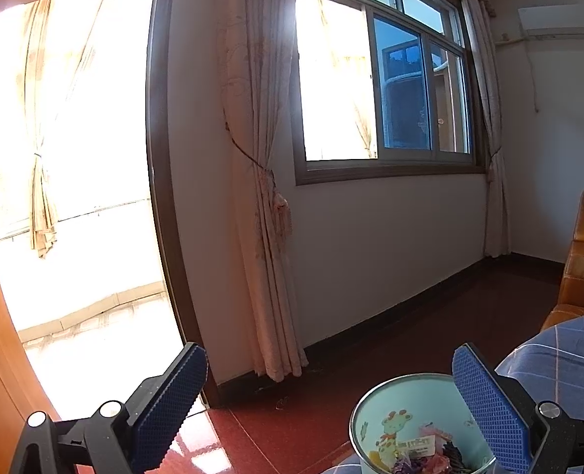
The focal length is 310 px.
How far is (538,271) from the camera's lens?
2086 millimetres

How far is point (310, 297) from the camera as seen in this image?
1374 millimetres

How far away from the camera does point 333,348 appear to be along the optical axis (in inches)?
58.03

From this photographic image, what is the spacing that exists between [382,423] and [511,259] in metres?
2.640

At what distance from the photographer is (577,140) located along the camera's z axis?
1606mm

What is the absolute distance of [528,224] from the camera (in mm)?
2136

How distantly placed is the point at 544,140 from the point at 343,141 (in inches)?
77.11

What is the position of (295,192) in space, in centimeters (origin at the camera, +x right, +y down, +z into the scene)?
(1.4, -18.3, 125.7)

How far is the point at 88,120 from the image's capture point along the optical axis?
0.955 metres

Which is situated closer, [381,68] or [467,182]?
[381,68]

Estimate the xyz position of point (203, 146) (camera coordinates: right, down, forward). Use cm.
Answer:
(-31.3, -31.8, 101.3)

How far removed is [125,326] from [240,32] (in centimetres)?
130.1

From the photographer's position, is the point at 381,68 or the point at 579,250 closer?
the point at 579,250

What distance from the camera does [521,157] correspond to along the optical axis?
82.02 inches

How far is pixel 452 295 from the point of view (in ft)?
6.445

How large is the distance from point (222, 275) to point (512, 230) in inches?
99.80

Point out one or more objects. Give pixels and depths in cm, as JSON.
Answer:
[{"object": "light-blue cartoon trash bucket", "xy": [421, 451], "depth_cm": 37.7}]
